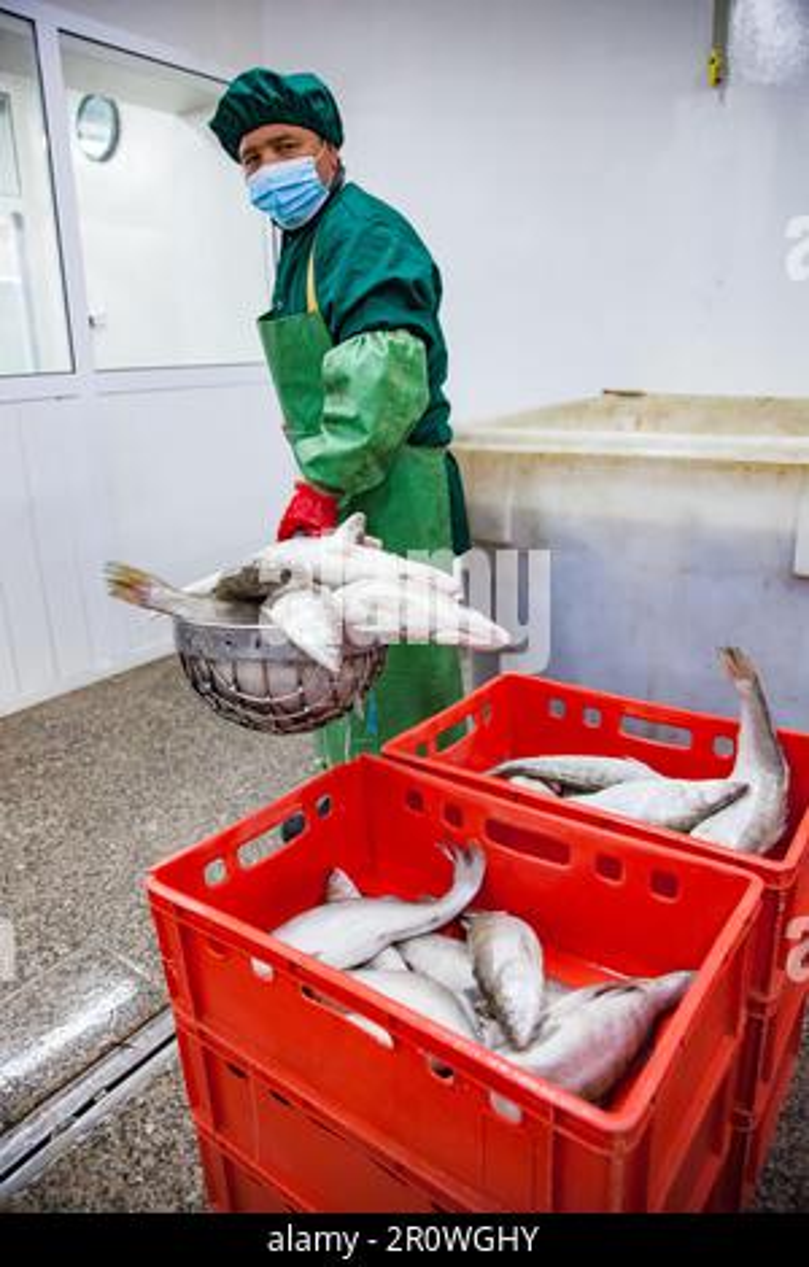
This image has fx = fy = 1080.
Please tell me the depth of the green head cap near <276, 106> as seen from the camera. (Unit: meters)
Roughly 2.033 m.

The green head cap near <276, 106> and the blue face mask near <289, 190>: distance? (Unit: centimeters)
Roughly 14.8 cm.

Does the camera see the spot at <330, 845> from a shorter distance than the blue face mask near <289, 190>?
Yes.

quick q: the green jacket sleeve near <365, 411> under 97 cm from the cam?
No.

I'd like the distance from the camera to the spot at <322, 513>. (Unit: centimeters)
Roughly 199.4 cm.

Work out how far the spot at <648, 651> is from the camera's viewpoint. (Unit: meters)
Roughly 2.198 m.

